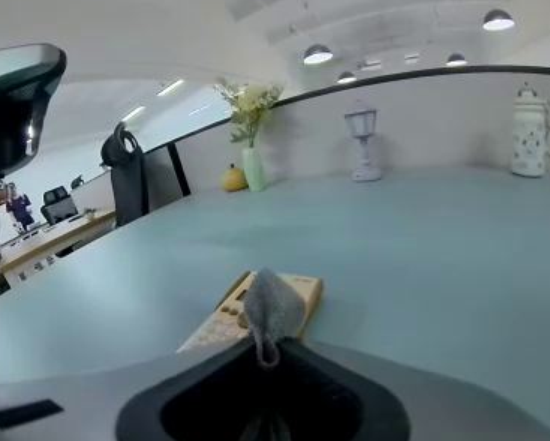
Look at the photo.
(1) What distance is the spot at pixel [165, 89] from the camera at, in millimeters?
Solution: Approximately 4385 mm.
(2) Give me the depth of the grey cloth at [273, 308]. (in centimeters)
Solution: Approximately 10.2 cm.
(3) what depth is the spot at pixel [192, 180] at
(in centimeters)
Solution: Approximately 96.5 cm.
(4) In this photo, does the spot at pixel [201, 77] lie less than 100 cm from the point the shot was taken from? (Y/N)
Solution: N.
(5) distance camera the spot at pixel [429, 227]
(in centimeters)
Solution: Approximately 26.1 cm.
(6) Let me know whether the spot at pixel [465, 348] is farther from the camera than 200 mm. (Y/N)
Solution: N.
